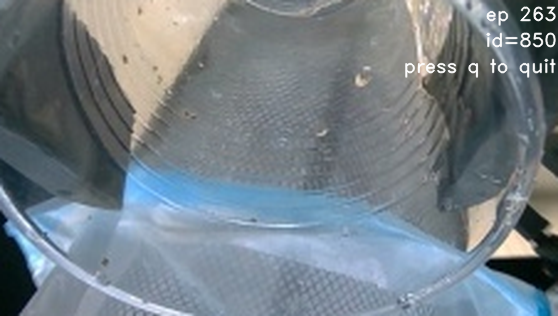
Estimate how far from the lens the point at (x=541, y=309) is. Maybe 22.0cm.
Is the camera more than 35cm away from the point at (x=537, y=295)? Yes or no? no
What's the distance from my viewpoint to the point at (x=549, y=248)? 39.7cm.
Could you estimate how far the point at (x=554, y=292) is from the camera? I'd say 33.4cm.
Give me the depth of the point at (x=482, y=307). Depth: 21.0cm.
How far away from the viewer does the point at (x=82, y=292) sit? It's roughly 19.5cm from the lens.
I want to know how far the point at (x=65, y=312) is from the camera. Roughly 19.1cm.
